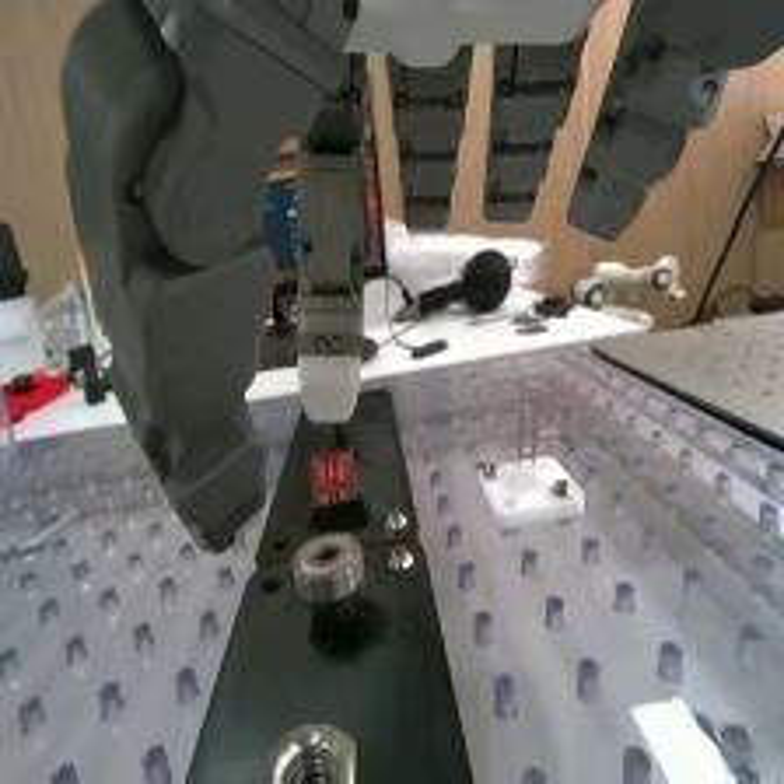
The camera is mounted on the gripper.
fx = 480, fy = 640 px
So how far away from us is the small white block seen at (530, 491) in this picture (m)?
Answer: Its depth is about 0.211 metres.
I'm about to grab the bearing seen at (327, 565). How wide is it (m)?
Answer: I'd say 0.022 metres.
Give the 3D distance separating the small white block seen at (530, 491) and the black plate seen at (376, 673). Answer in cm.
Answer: Best guess: 10.4 centimetres.
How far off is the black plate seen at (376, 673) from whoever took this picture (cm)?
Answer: Maybe 13.4 centimetres.
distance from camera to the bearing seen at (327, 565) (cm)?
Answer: Depth: 15.2 centimetres.
